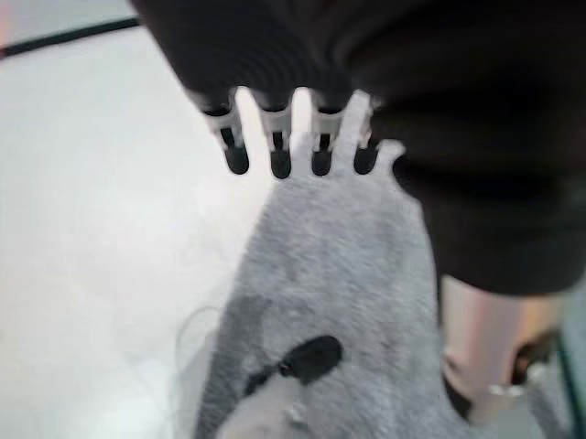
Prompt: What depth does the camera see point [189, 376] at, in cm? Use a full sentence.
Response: From where the picture was taken, point [189, 376] is about 57.6 cm away.

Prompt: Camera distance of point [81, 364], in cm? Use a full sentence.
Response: From the lens, point [81, 364] is about 56.9 cm away.

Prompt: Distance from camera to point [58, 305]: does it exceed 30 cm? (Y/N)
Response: Y.

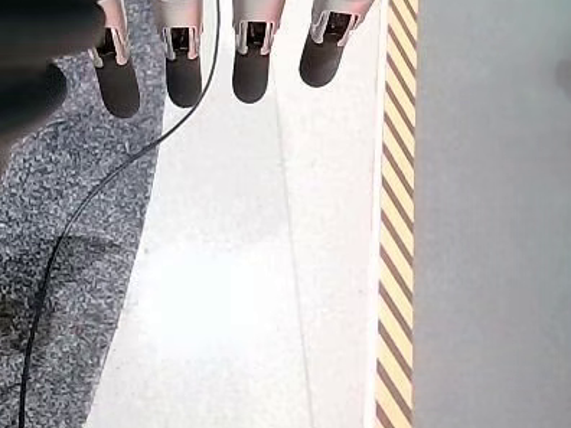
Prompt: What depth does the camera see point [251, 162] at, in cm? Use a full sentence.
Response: From where the picture was taken, point [251, 162] is about 75.3 cm away.

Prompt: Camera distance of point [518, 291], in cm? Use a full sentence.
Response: From the lens, point [518, 291] is about 110.1 cm away.

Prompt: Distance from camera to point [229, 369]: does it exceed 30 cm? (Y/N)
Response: Y.

